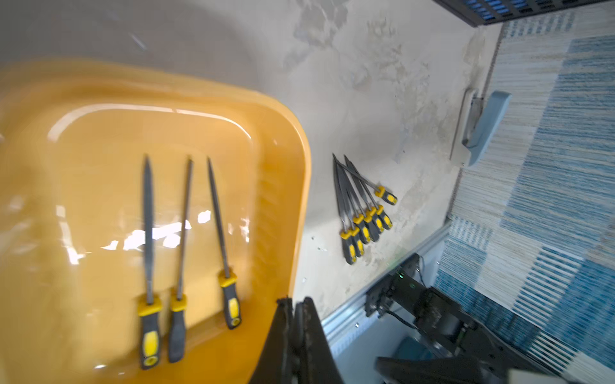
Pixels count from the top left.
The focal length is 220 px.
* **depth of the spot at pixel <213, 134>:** 18 cm
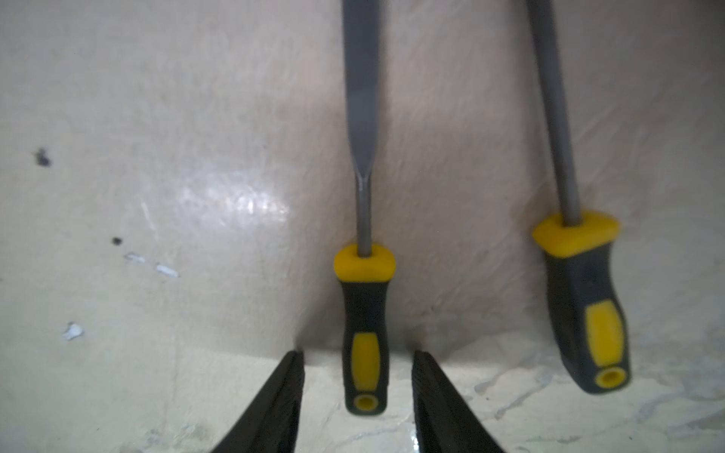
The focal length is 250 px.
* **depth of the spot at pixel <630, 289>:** 8 cm
